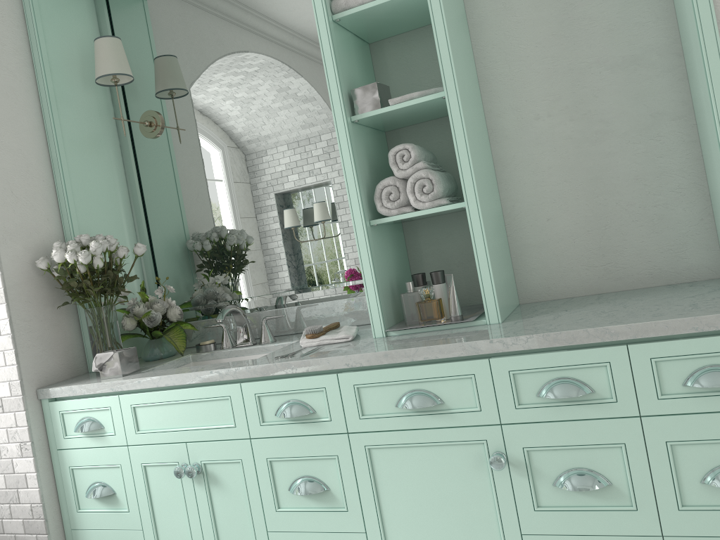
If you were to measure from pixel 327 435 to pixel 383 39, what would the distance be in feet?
5.60

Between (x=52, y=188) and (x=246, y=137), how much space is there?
956 mm

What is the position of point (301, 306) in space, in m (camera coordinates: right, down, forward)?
(-0.28, 0.17, 3.02)

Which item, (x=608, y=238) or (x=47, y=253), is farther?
(x=47, y=253)

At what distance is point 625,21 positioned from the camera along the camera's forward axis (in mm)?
2369

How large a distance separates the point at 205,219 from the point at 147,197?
387 mm

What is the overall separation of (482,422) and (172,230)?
2.00 metres

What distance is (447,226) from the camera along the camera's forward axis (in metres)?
2.72

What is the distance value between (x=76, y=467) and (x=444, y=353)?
1.74m

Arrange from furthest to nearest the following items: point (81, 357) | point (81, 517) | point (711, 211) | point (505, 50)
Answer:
1. point (81, 357)
2. point (81, 517)
3. point (505, 50)
4. point (711, 211)

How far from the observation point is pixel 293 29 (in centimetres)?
290

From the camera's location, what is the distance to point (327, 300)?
296 centimetres

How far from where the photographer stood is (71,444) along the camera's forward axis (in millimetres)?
2709

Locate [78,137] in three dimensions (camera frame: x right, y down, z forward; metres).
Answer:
(-1.41, -0.66, 3.09)

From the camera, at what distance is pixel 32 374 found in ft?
9.00

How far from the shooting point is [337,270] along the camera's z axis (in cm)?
294

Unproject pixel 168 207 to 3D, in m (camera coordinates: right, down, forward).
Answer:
(-1.01, -0.33, 3.28)

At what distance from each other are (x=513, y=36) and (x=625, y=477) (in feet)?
5.63

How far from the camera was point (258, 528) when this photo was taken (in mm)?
2377

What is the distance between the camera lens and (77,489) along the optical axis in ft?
8.95

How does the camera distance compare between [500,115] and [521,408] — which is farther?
[500,115]

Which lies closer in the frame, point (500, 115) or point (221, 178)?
point (500, 115)

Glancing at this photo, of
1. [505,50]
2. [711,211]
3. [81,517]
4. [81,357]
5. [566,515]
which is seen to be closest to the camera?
[566,515]
